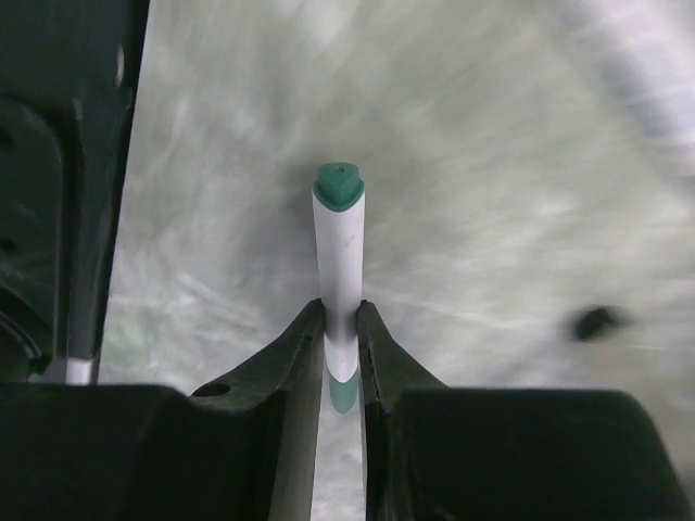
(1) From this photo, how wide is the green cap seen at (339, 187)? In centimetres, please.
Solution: It measures about 1.2 cm.
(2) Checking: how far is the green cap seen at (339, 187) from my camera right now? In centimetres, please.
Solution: It's about 9.8 cm away.
